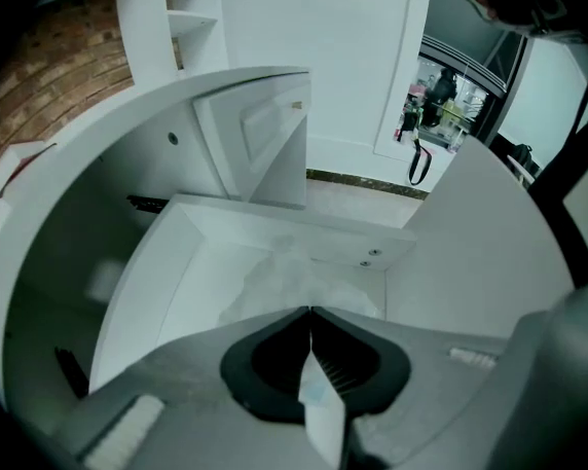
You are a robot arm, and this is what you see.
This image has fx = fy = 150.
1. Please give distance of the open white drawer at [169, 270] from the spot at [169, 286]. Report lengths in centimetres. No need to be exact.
Approx. 2 cm.
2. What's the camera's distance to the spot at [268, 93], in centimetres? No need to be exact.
Approx. 19 cm.
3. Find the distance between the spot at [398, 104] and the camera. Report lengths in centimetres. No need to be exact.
Approx. 59 cm.
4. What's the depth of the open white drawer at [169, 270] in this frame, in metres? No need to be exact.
Approx. 0.17 m.
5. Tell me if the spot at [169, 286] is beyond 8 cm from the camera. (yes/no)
Yes.
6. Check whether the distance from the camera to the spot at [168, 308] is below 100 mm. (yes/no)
No.
